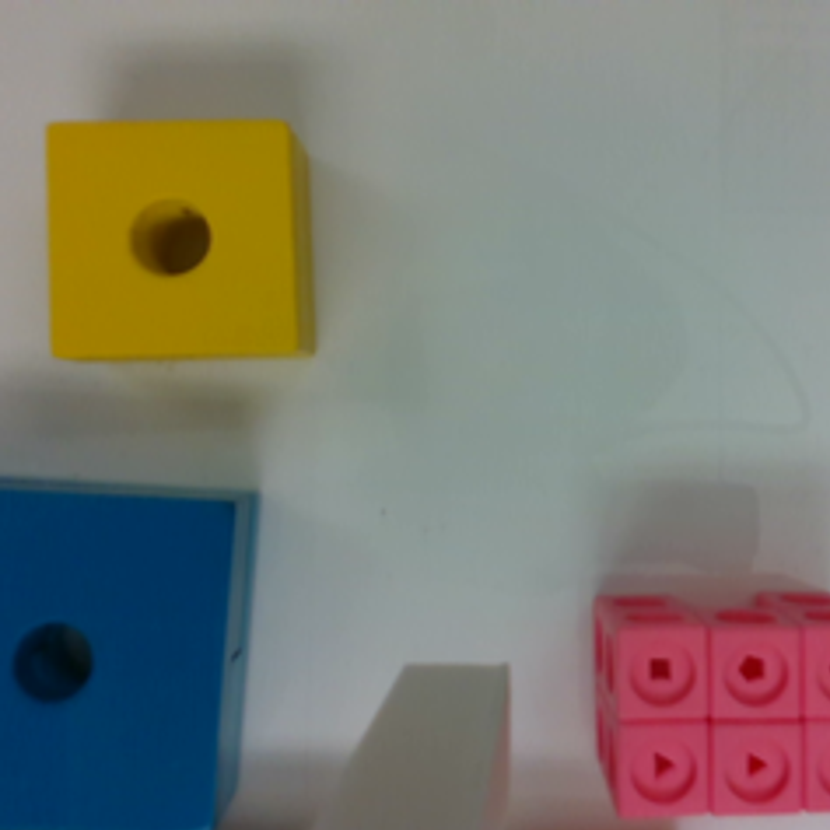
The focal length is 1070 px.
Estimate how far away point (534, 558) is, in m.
0.261
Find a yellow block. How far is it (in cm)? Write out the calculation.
Pixel: (180, 218)
Edges: (177, 125), (183, 356)
Apparent size = √((183 − 177)² + (356 − 125)²) = 231 px
Actual size ≈ 4.9 cm
Distance from the camera = focal length × actual size ÷ apparent size = 1070 × 4.9 ÷ 231 = 22.7 cm
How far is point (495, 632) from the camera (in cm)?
26.0
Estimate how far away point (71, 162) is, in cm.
22.5
